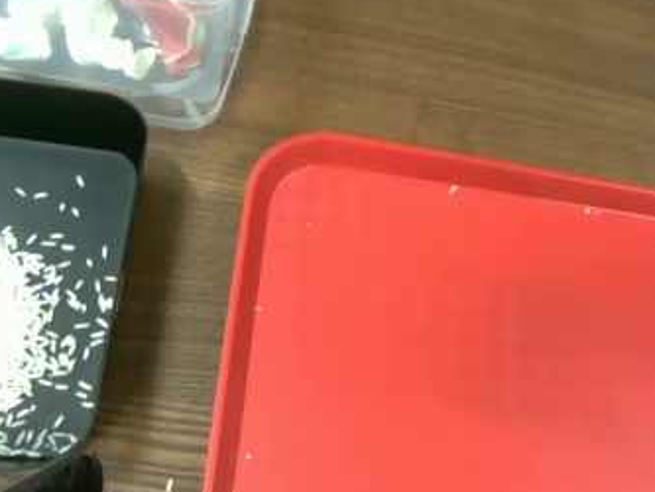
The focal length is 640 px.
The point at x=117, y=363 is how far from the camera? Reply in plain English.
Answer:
The point at x=117, y=363 is at a depth of 0.331 metres.
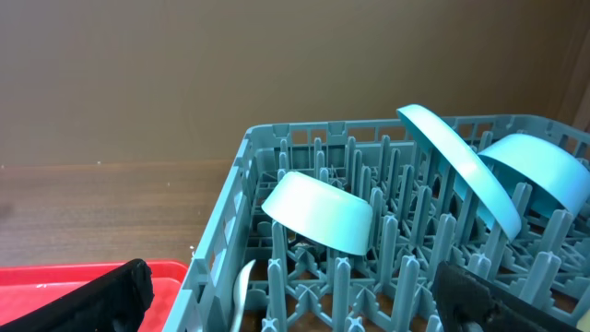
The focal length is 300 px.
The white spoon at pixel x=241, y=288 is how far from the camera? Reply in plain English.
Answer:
The white spoon at pixel x=241, y=288 is at a depth of 0.273 metres.
